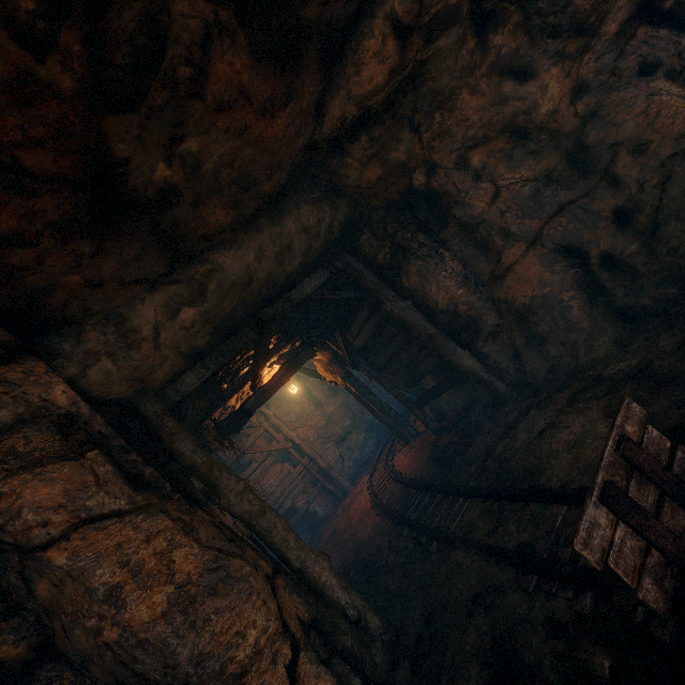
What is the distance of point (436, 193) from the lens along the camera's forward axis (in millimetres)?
6145

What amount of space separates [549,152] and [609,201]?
1389 millimetres

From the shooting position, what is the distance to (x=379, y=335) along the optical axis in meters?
8.38

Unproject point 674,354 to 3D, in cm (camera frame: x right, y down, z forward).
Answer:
(348, 13, 358)

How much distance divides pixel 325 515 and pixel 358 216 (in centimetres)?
1028

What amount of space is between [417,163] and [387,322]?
10.1 ft

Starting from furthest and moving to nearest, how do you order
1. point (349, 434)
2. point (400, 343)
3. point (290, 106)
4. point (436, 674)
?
point (349, 434)
point (400, 343)
point (290, 106)
point (436, 674)

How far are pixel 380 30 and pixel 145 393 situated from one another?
533 cm

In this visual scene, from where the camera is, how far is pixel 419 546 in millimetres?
5281

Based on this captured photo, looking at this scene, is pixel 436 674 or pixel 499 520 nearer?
pixel 436 674

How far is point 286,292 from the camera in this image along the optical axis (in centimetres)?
662

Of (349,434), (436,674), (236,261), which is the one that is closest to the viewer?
(436,674)

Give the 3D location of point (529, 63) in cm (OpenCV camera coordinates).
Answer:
(275, -410, 504)

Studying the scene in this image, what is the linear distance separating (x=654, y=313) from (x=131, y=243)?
6.25 m

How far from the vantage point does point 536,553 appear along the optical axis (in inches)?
124

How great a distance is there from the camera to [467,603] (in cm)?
336

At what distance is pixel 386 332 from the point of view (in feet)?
26.3

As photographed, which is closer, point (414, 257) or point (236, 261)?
point (236, 261)

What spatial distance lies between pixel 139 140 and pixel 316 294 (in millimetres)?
4390

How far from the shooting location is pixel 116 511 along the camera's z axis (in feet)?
11.1

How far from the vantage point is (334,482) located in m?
12.7

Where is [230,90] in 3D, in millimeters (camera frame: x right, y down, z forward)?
(-1006, -2268, 3082)
